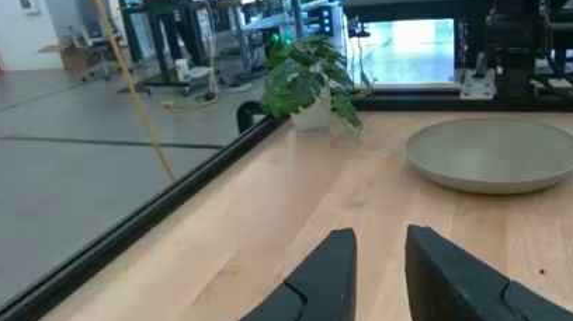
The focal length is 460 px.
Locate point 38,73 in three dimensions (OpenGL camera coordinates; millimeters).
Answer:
(-2955, 1048, -5763)

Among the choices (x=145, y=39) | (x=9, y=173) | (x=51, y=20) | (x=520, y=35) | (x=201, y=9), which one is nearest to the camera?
(x=520, y=35)

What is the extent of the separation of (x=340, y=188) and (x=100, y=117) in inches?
145.11

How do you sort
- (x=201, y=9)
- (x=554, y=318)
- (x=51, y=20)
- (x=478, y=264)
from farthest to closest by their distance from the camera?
(x=51, y=20) → (x=201, y=9) → (x=478, y=264) → (x=554, y=318)

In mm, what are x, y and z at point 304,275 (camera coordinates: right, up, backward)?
(3, -20, -78)

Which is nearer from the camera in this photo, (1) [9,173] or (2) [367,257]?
(2) [367,257]

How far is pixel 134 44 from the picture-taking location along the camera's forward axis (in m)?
4.415

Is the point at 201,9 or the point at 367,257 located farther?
the point at 201,9

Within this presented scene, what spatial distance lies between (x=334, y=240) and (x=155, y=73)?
4603mm

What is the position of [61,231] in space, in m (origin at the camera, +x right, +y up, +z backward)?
(-1.010, -0.324, -2.163)

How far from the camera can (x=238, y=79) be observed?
4182 millimetres

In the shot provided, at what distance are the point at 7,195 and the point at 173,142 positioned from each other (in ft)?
3.073

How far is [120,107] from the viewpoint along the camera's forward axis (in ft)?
13.238

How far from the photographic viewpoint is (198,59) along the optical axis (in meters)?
4.213

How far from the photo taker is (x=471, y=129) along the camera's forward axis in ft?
1.901

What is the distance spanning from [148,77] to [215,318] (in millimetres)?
4290

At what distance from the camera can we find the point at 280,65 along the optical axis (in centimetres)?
69.1

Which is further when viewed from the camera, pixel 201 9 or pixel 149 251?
pixel 201 9

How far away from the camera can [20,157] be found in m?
3.204

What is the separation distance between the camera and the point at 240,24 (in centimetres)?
406.6

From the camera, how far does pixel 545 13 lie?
62.2 cm

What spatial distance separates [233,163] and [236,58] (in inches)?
153.40

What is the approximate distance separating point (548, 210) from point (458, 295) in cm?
40.4
